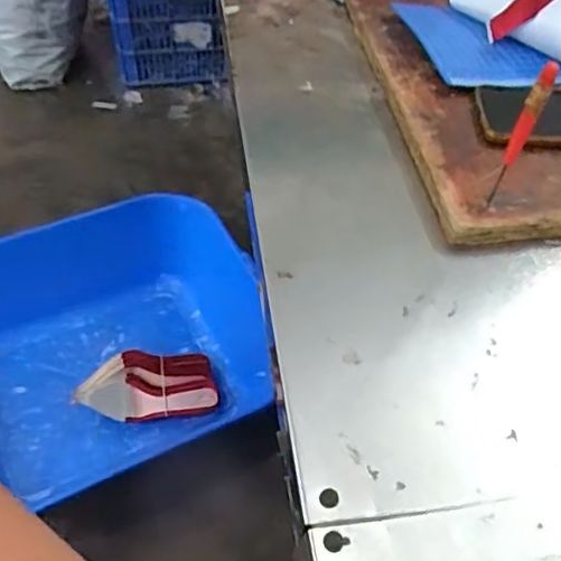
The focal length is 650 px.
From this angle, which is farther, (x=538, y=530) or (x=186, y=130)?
(x=186, y=130)

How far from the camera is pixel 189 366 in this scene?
1175 millimetres

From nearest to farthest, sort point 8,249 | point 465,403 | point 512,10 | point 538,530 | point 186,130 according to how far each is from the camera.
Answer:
1. point 538,530
2. point 465,403
3. point 512,10
4. point 8,249
5. point 186,130

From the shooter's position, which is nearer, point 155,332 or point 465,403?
point 465,403

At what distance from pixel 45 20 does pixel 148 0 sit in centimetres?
26.6

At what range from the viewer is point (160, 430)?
3.727ft

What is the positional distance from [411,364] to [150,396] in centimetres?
80.7

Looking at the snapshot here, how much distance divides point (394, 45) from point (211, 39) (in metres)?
1.272

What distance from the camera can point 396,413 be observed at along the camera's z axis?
0.378m

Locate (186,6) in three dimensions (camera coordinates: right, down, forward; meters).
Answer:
(-0.252, -0.737, 1.768)

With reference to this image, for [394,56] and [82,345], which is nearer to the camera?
[394,56]

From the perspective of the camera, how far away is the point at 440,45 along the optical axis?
60.0 centimetres

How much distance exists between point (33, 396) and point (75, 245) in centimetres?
28.4

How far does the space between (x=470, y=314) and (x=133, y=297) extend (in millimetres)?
1002

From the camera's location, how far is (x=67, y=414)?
1.153 m

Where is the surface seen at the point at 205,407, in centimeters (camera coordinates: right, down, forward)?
(-13.0, 22.0, 114.3)

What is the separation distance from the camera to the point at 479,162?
50.1cm

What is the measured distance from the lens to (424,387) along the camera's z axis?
389 mm

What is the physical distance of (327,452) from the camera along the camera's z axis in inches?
14.23

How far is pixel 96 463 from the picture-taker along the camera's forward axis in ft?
3.673

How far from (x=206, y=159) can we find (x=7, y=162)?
0.471 metres

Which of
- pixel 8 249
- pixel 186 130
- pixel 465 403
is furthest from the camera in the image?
pixel 186 130

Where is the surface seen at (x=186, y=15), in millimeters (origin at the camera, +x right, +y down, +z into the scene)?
(-254, -719, 1783)
